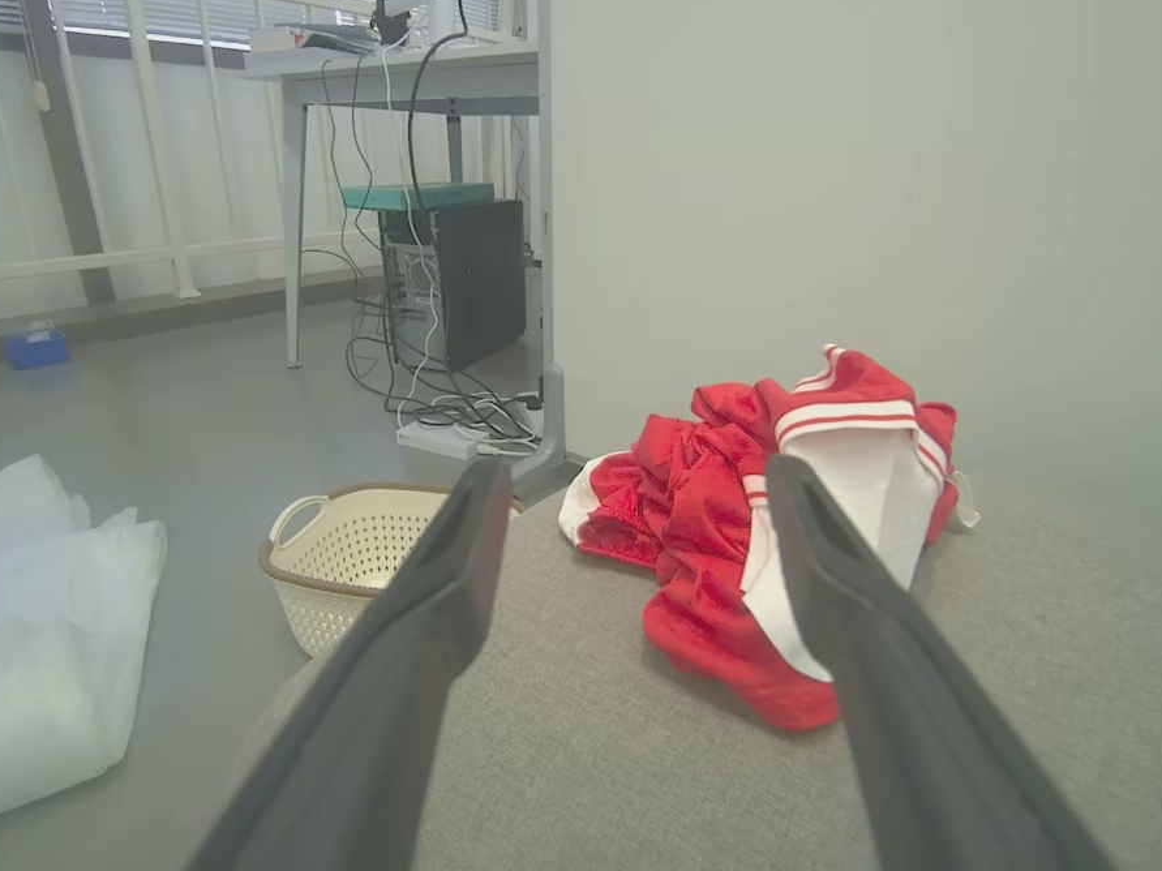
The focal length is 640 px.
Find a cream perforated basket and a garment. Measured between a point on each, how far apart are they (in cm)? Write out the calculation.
Cream perforated basket: pixel (344, 553), depth ≈ 84.4 cm
Garment: pixel (686, 527), depth ≈ 30.8 cm
Gap across the image ≈ 44.5 cm
Depth gap = 84.4 − 30.8 = 53.6 cm
Distance = √(gap across the image² + depth gap²) = √(44.5² + 53.6²) = 69.7 cm
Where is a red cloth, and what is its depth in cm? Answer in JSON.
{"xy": [698, 625], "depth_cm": 27.9}
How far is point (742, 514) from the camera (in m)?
0.310
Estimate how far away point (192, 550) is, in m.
0.951
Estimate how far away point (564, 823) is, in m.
0.229
